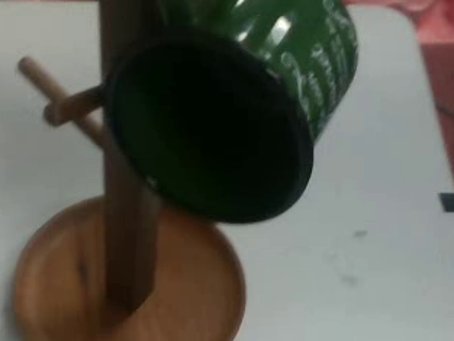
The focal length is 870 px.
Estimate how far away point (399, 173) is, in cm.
66.1
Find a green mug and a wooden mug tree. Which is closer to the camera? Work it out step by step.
Green mug: at (219, 106), depth ≈ 41.7 cm
Wooden mug tree: at (129, 302), depth ≈ 55.6 cm
Comparison: 41.7 < 55.6
Closer to the camera: green mug
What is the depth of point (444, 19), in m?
1.15
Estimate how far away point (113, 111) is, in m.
0.37
